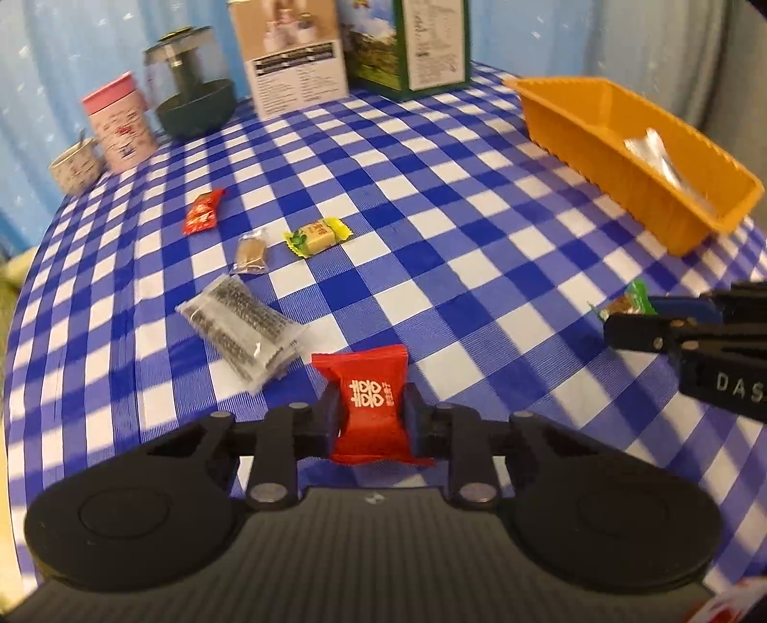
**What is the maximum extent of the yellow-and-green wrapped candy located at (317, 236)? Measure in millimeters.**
45 millimeters

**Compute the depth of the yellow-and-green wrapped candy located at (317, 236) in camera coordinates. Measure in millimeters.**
246 millimeters

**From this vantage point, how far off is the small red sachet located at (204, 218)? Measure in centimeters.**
27.0 centimeters

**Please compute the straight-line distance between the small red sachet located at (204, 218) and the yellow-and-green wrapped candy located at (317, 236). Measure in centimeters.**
10.7 centimeters

